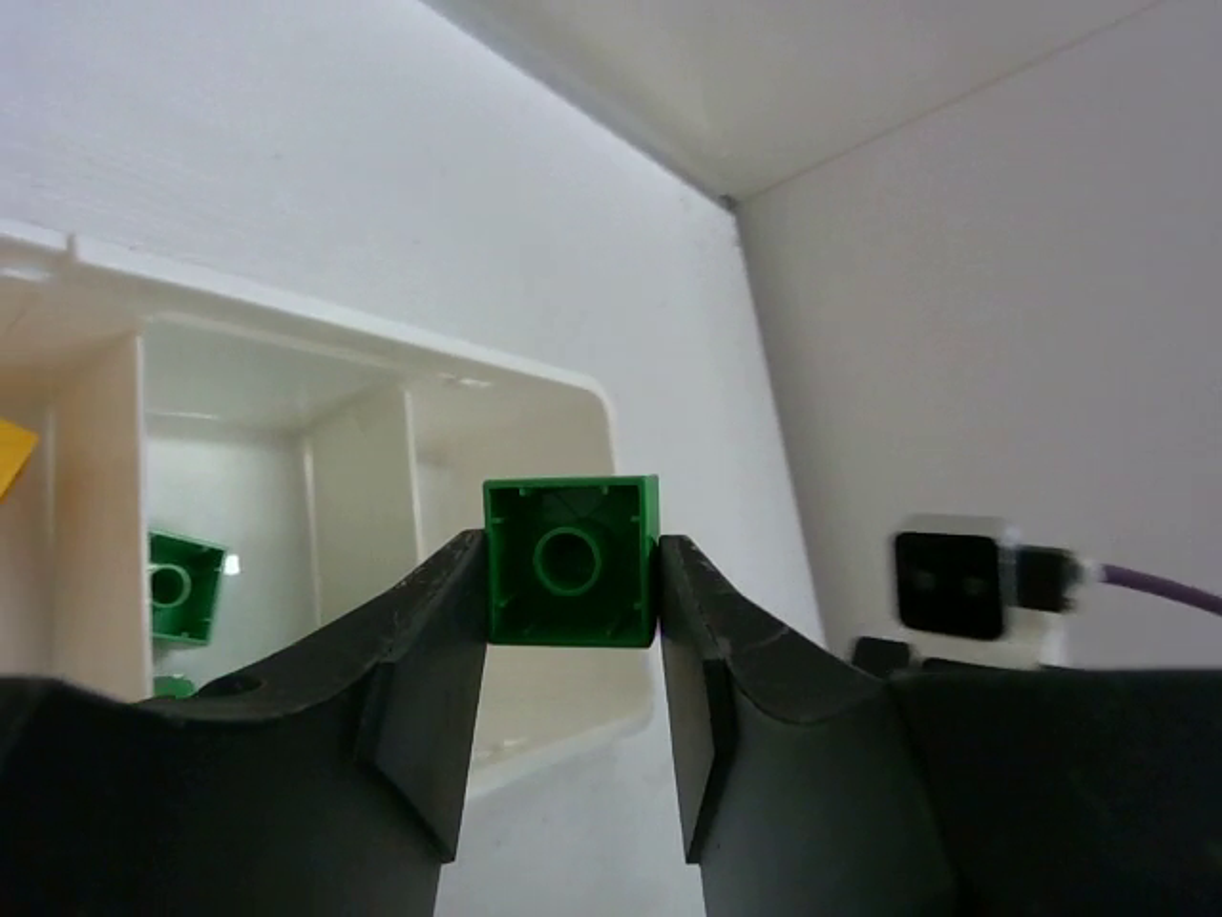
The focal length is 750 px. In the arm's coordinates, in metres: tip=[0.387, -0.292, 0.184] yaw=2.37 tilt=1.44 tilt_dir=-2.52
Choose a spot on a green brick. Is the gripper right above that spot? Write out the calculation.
Green brick: at (573, 566)
Going straight down, the gripper lands at: (586, 550)
Gap right in the picture ≈ -0.005 m
Gap up in the picture ≈ -0.005 m
Picture right, in the arm's axes = (cos(yaw), sin(yaw)) = (cos(2.37), sin(2.37)) = (-0.717, 0.697)
Picture up, in the arm's axes = (-sin(yaw), cos(yaw)) = (-0.697, -0.717)
Move = gap right × picture right + gap up × picture up = -0.005 × (-0.717, 0.697) + (-0.005) × (-0.697, -0.717) = (0.007, 0.000) m
Target = tip + move = (0.387, -0.292) + (0.007, 0.000) = (0.394, -0.292) m
Length of the move = √(0.007² + 0.000²) = 0.007 m
Lined up (within 0.02 m)? 0.007 < 0.02, so yes
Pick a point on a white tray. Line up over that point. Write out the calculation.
White tray: at (518, 383)
Going straight down, the gripper lands at: (586, 550)
Gap right in the picture ≈ 0.062 m (measured in the arm's xy plane; from this camera angle, the point appears left of the landing spot)
Gap up in the picture ≈ 0.106 m
Picture right, in the arm's axes = (cos(yaw), sin(yaw)) = (cos(2.37), sin(2.37)) = (-0.717, 0.697)
Picture up, in the arm's axes = (-sin(yaw), cos(yaw)) = (-0.697, -0.717)
Move = gap right × picture right + gap up × picture up = 0.062 × (-0.717, 0.697) + 0.106 × (-0.697, -0.717) = (-0.118, -0.033) m
Target = tip + move = (0.387, -0.292) + (-0.118, -0.033) = (0.269, -0.325) m
Length of the move = √((-0.118)² + (-0.033)²) = 0.123 m
Lined up to begin with (within 0.02 m)? 0.123 ≥ 0.02, so no
